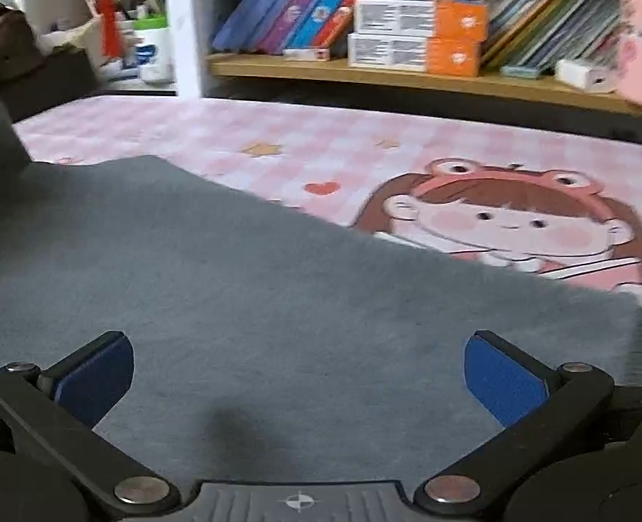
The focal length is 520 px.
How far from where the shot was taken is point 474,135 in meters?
0.481

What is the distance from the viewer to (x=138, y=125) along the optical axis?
0.548 meters

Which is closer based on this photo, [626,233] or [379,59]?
[626,233]

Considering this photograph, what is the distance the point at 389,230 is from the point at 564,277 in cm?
11.2

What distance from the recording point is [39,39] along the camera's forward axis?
681 millimetres

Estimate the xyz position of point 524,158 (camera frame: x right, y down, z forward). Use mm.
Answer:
(176, -85, 424)

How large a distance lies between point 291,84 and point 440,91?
193 millimetres

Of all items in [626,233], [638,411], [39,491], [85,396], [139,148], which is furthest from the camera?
[139,148]

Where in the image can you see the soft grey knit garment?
[244, 305]

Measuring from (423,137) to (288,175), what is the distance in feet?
0.490

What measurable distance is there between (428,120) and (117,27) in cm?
48.5

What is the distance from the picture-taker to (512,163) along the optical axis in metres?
0.417

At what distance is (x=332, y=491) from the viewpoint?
2.37 inches

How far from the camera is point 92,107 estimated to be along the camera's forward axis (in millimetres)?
630

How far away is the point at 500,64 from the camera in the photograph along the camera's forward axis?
0.554 metres

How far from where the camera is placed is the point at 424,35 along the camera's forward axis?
526 mm

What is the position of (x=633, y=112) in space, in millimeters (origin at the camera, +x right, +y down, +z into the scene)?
(326, -145, 461)

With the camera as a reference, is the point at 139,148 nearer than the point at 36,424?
No
